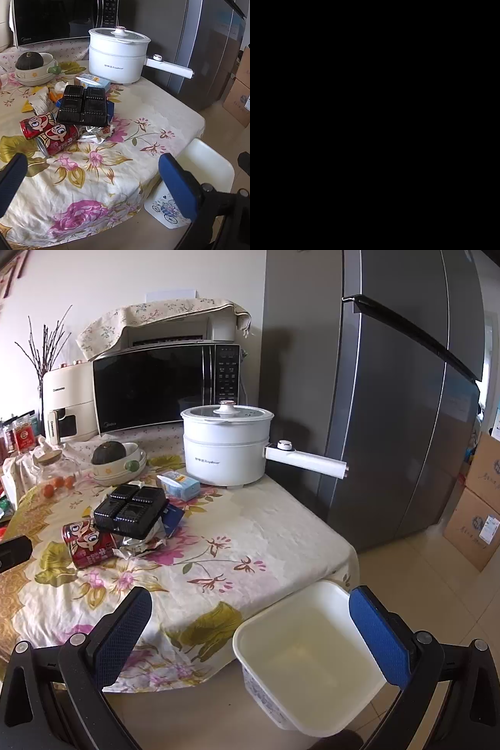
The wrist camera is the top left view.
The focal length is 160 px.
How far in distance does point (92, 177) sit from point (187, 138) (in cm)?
27.7

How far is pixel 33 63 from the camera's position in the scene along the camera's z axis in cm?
42.4

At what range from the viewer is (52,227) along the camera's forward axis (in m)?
0.217

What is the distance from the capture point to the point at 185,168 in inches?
22.58

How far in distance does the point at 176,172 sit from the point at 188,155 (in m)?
0.496

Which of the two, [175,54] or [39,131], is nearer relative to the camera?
[39,131]

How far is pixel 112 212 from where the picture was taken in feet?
1.075

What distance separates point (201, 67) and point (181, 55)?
15.2cm

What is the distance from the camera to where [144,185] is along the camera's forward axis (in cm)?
31.3

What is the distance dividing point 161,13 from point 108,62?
387 mm

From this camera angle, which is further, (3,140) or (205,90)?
(205,90)

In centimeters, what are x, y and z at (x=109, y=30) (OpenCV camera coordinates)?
(-4.8, -37.3, 53.9)

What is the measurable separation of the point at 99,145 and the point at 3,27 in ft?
2.077

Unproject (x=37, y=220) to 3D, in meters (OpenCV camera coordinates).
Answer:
(-0.139, 0.172, 0.202)

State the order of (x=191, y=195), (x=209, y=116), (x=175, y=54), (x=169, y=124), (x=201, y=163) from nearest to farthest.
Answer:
1. (x=191, y=195)
2. (x=169, y=124)
3. (x=201, y=163)
4. (x=175, y=54)
5. (x=209, y=116)

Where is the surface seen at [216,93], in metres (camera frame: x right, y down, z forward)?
(0.761, -0.226, 1.092)

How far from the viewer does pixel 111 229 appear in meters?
0.466

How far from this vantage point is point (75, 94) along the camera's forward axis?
1.114ft

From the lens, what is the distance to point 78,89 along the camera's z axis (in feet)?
1.157

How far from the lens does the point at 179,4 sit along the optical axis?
0.477 m

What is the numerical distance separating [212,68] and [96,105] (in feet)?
2.518

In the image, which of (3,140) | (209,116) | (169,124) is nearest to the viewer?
(3,140)

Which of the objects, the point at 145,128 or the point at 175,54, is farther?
the point at 175,54
